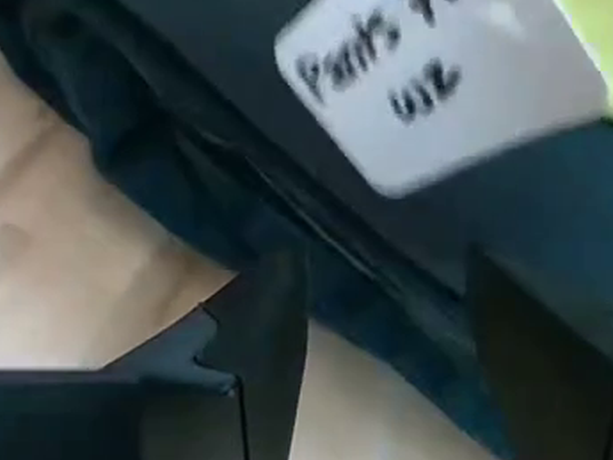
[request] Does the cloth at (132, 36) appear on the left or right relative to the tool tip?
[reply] Hmm, left.
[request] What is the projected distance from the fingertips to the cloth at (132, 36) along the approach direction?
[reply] About 3.6 cm along the axis.
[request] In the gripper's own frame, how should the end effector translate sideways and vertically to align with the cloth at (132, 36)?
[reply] You'd move 5.3 cm left and 3.9 cm up.
